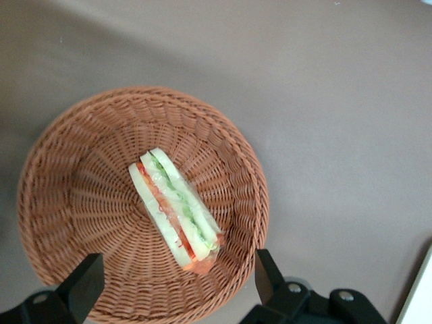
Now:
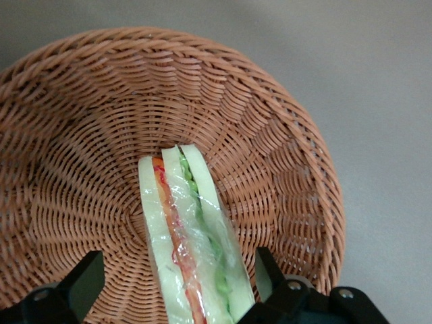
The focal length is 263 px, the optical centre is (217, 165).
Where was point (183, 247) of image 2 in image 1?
[165, 203]
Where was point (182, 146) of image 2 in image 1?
[150, 150]
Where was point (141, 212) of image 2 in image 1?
[140, 200]
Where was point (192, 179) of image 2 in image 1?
[162, 167]
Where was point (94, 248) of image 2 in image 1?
[120, 233]
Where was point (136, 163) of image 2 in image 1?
[127, 170]
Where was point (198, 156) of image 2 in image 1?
[161, 152]
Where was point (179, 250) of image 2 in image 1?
[163, 205]
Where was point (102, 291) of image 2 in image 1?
[133, 260]
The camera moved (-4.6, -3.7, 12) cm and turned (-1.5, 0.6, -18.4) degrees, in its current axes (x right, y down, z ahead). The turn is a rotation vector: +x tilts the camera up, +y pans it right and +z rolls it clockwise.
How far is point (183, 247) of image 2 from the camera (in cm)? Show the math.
In image 1: (165, 203)
Lens distortion: small
With the camera's turn undone = (165, 203) rotated by (1.5, -0.6, 18.4) degrees = (154, 177)
Parallax in y = 177 - 247 = -70 px
Pixels from centre = 177 - 165 = 12 px
Depth = (focal length × move down - pixels from centre × move ahead) / parallax = (263 × (-3.7) - 12 × 12) / (-70) = (-973.1 - 144) / (-70) = -1117.1 / (-70) = 16.0 cm
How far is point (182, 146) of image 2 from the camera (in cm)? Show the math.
In image 1: (150, 150)
Lens distortion: small
With the camera's turn undone = (150, 150) rotated by (1.5, -0.6, 18.4) degrees = (156, 122)
Parallax in x = 156 - 182 = -26 px
Pixels from centre = 156 - 217 = -61 px
Depth = (focal length × move right - pixels from centre × move ahead) / parallax = (263 × (-4.6) - (-61) × 12) / (-26) = (-1209.8 - (-732)) / (-26) = -477.8 / (-26) = 18.4 cm
